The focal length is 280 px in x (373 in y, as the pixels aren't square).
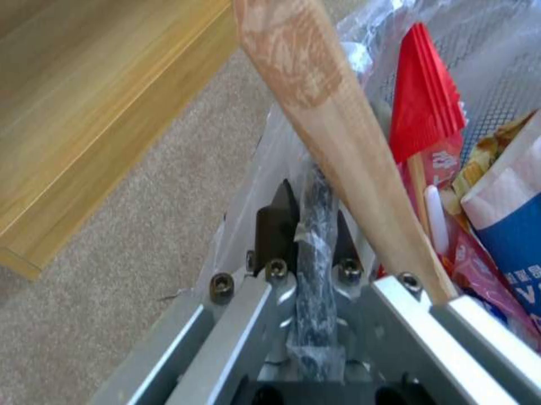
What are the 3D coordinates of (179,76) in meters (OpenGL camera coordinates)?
(-0.174, 0.187, -0.529)

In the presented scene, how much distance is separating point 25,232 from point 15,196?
0.04 metres

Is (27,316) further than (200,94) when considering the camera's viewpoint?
No

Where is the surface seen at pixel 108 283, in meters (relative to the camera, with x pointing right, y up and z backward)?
(-0.258, -0.096, -0.437)

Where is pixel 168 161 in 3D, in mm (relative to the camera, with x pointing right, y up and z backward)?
(-194, 63, -529)

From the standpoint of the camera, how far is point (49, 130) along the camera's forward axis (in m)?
0.43

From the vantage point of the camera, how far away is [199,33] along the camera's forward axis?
0.53 metres

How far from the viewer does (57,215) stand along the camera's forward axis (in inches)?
16.71

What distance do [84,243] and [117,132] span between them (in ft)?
0.50

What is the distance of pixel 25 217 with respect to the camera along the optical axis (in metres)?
0.38

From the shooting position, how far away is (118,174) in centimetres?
49.5

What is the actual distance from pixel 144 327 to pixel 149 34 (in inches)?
15.95

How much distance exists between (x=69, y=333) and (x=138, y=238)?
0.464 ft

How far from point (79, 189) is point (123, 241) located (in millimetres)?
92

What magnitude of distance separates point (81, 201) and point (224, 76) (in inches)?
13.24

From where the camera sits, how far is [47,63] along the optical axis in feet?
1.59

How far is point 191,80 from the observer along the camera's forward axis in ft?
1.84

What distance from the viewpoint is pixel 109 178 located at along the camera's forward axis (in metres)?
0.48

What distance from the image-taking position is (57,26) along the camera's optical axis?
1.727ft
